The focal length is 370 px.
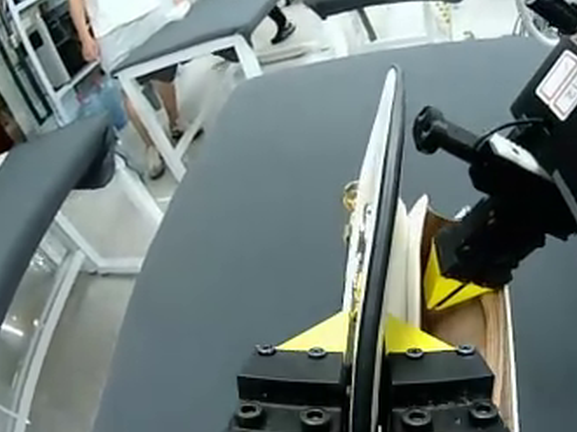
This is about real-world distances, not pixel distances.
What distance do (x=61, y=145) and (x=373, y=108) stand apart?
97.7 centimetres

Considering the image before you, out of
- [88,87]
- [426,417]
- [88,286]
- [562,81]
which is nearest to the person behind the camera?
[426,417]

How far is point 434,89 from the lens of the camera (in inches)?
21.90

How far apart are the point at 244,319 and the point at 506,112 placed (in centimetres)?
45.5

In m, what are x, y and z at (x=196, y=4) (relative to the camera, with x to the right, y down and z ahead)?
(-0.666, -1.339, 2.076)

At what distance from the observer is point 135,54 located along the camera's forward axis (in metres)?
1.52

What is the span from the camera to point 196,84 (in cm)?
299.8

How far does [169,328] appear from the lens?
40.5 cm

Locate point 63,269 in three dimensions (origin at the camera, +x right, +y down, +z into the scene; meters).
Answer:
(-1.172, 0.289, 1.635)

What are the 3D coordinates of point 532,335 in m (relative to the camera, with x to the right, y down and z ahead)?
(0.205, 0.110, 0.258)

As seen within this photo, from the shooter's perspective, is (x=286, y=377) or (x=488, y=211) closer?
(x=286, y=377)

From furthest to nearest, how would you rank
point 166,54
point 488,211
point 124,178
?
1. point 166,54
2. point 124,178
3. point 488,211

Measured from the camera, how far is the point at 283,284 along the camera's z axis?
0.40 meters

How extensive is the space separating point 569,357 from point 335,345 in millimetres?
271

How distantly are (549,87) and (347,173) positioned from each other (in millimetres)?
365

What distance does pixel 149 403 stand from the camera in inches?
13.56

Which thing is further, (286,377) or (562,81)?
(562,81)

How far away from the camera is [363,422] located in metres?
0.08

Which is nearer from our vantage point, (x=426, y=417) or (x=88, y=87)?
(x=426, y=417)

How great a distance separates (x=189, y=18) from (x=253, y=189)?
165.4 cm

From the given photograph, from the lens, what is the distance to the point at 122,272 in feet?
5.40

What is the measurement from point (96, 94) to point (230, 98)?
252.6 centimetres

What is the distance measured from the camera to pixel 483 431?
59 millimetres
